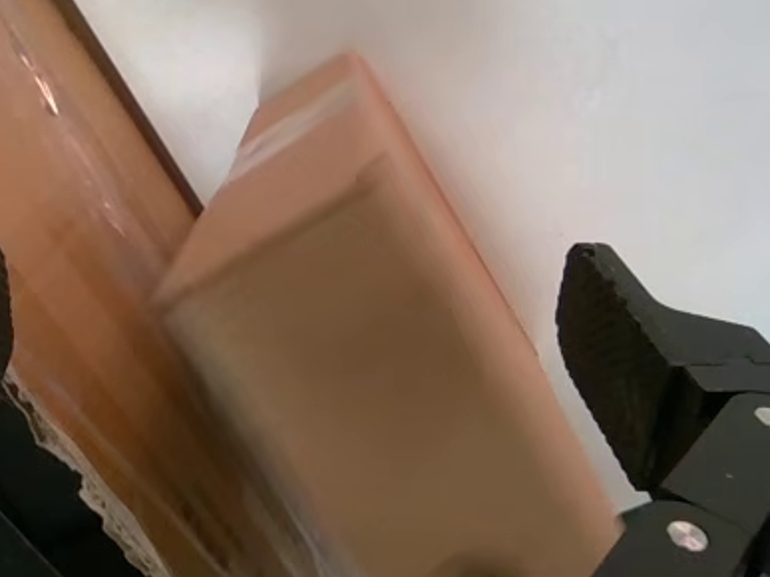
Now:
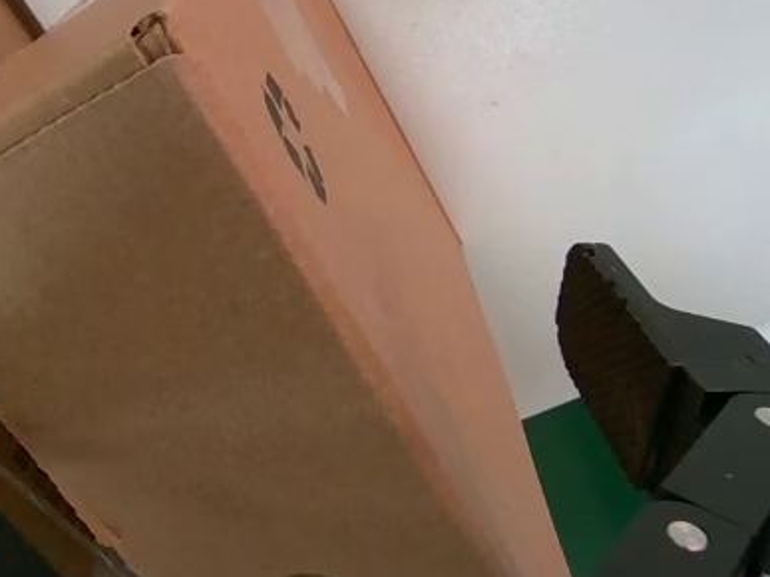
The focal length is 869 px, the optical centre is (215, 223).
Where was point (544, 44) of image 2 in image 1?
[599, 182]
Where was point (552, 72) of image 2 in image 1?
[607, 205]
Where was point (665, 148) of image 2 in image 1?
[713, 271]
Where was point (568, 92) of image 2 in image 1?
[622, 222]
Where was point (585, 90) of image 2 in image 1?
[638, 221]
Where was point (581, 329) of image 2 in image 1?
on the gripper
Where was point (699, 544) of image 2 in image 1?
on the gripper
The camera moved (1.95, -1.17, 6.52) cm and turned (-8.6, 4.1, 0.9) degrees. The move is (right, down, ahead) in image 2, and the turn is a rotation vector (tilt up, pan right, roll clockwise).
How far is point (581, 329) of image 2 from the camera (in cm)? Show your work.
In image 1: it moves with the camera, so can't triangulate
Estimated depth ≈ 15.0 cm
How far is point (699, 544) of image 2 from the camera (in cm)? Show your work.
In image 1: it moves with the camera, so can't triangulate
Estimated depth ≈ 8.3 cm
